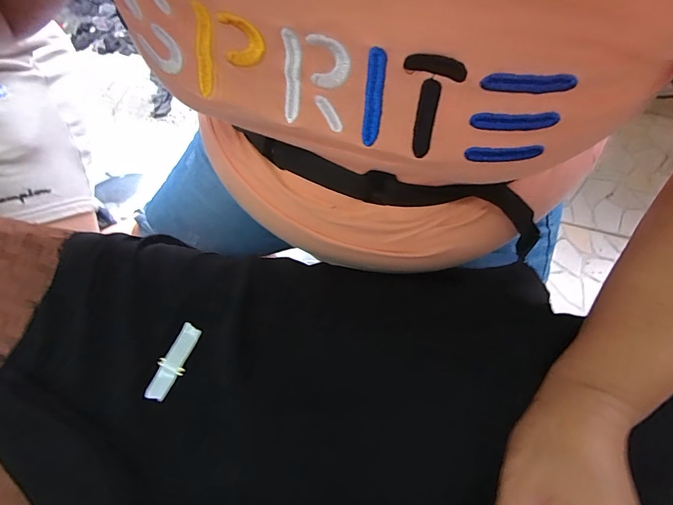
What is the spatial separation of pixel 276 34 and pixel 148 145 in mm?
1235

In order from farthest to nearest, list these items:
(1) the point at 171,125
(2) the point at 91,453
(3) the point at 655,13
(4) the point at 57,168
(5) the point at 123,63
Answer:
(5) the point at 123,63
(1) the point at 171,125
(4) the point at 57,168
(2) the point at 91,453
(3) the point at 655,13

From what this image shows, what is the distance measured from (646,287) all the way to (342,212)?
0.608ft

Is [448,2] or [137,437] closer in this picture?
[448,2]

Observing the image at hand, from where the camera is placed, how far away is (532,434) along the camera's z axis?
0.20 m

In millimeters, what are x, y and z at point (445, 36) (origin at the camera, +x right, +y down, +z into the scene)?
(39, -77, 137)

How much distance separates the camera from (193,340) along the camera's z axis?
0.849ft

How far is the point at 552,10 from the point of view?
12.5 cm

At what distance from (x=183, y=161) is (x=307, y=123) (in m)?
0.36

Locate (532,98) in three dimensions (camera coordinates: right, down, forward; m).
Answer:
(0.075, -0.059, 0.147)

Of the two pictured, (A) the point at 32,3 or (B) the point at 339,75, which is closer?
(B) the point at 339,75

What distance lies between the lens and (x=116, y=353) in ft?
0.83

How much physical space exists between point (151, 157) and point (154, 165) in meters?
0.03

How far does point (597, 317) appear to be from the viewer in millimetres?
232

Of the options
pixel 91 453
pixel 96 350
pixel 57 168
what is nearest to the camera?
pixel 91 453

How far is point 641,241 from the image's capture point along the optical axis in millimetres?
239

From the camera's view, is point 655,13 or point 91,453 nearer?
point 655,13

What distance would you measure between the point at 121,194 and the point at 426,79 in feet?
3.81

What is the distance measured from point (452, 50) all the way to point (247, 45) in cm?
8.7

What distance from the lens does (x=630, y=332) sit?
211 millimetres

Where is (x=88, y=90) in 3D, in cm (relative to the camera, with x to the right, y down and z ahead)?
(-80.3, -52.5, 125.2)

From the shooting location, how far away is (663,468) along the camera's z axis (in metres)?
0.23

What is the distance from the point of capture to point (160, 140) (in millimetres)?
1235
